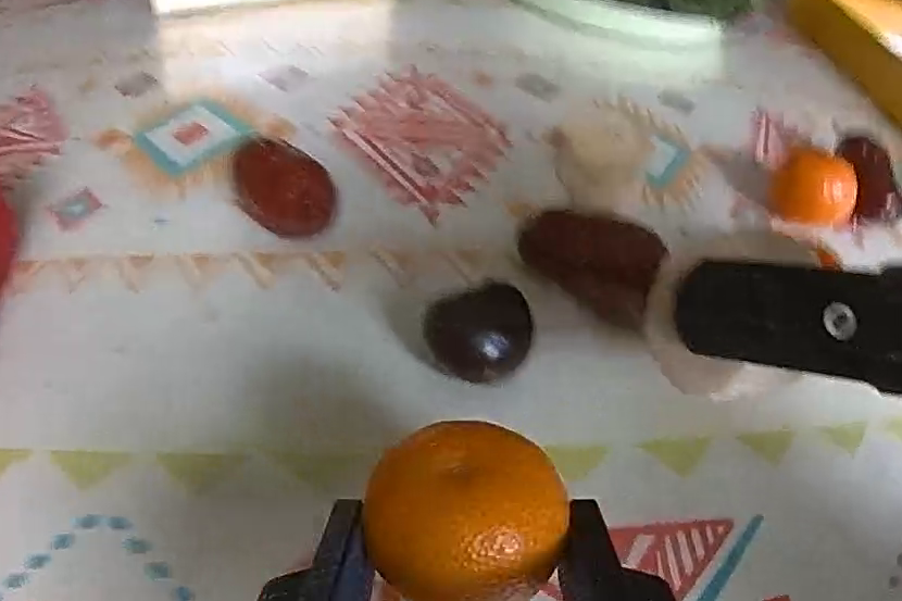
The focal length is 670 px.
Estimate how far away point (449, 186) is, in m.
0.236
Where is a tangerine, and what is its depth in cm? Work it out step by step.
Pixel: (466, 517)
Edge pixels: (362, 521), (568, 521)
Apparent size = 568 - 362 = 206 px
Physical size ≈ 3.5 cm
Depth = focal length * physical size / apparent size = 670 * 3.5 / 206 = 11.4 cm
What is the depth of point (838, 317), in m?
0.097
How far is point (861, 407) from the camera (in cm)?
19.5
